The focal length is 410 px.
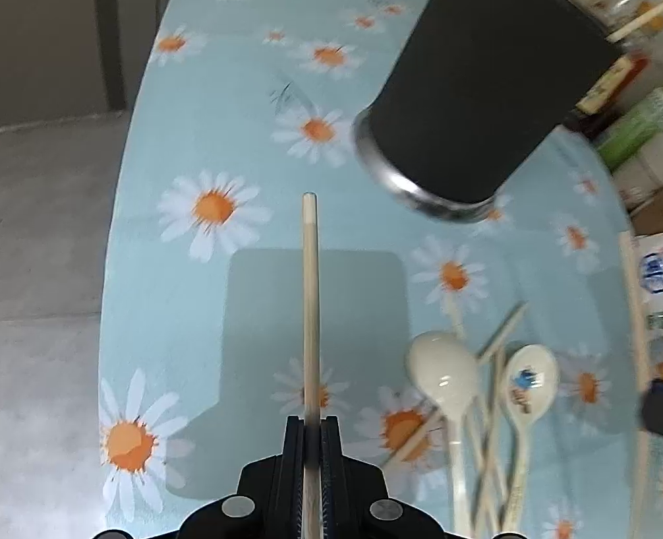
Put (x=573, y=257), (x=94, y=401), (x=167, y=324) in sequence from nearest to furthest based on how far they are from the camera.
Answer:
(x=167, y=324), (x=573, y=257), (x=94, y=401)

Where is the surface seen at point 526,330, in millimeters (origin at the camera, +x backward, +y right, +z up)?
(-245, 129, -36)

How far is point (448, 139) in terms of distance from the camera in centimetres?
22.1

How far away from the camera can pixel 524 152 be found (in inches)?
8.87

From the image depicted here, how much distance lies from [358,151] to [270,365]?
0.520 ft

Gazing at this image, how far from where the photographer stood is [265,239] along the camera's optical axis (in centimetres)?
22.0

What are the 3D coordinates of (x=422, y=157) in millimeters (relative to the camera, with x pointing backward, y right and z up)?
(-240, 56, 70)

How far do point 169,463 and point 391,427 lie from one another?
109 mm

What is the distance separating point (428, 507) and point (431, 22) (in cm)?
25.3

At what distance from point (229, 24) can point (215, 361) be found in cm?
30.6

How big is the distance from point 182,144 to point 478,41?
7.09 inches

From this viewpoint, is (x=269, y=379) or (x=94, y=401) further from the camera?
(x=94, y=401)

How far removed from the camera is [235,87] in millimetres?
274

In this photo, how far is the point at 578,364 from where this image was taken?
24.7cm

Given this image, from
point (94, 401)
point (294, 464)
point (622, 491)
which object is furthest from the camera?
point (94, 401)

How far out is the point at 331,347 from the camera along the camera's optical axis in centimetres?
20.2

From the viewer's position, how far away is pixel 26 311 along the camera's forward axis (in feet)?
3.074

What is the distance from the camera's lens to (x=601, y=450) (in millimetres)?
221

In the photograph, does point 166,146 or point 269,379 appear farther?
point 166,146

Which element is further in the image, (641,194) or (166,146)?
(641,194)

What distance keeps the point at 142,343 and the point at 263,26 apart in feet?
0.994

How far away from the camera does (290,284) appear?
0.695 ft

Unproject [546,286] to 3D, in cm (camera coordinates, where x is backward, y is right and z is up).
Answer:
(-27.0, 15.8, -0.8)
